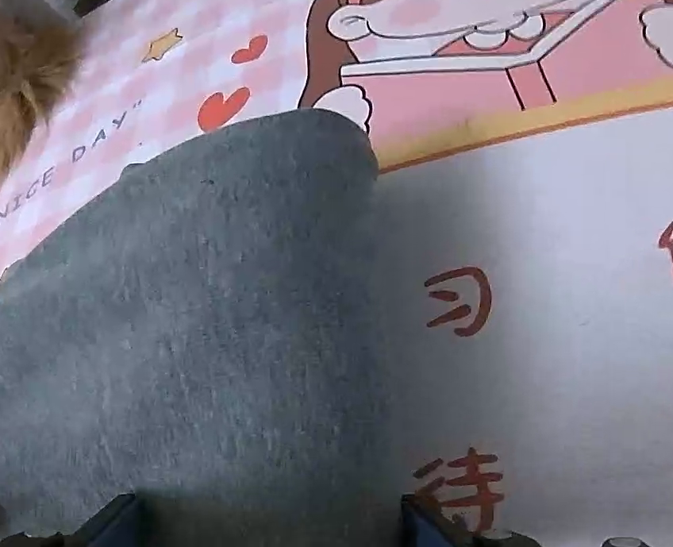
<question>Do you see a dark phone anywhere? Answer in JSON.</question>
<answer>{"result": false}</answer>
<question>Which of the pink table mat near (644,314) and the spot at (174,88) is at the greater distance from the camera? Answer in JSON.</question>
<answer>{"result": "spot at (174,88)"}</answer>
<question>At which pixel can you see a grey garment, and how far away, in cm? Answer in JSON.</question>
<answer>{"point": [167, 314], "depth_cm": 13.4}</answer>
<question>Give the depth of the spot at (467,103) relative to the camera. (Unit: cm) Answer in JSON.</question>
<answer>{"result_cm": 23.8}</answer>
